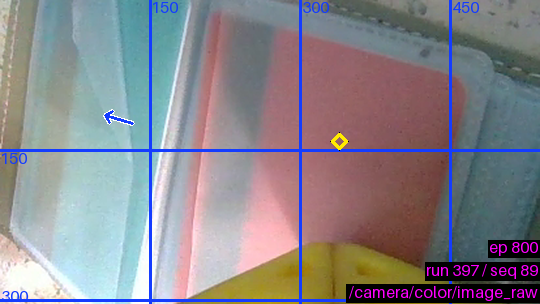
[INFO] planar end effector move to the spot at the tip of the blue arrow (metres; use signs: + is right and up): [-0.058, +0.008]
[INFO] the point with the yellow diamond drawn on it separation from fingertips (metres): 0.023
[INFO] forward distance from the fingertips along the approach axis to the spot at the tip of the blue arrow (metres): 0.043
